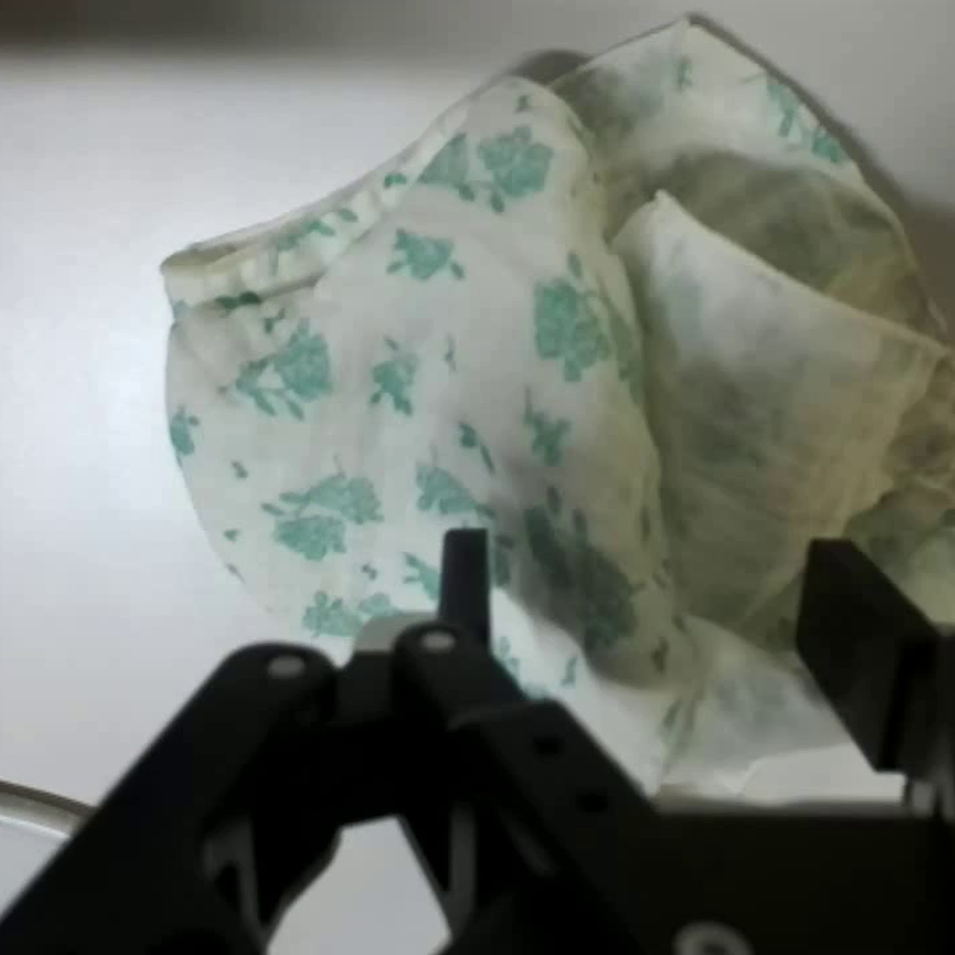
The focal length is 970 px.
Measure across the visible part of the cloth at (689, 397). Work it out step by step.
Physical span ≈ 14.9 cm
Edge pixels: (278, 621), (918, 274)
Span in the image = √((918 − 278)² + (621 − 274)²) = 728 px
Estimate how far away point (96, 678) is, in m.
0.253
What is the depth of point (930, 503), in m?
0.205
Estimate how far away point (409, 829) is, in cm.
12.2
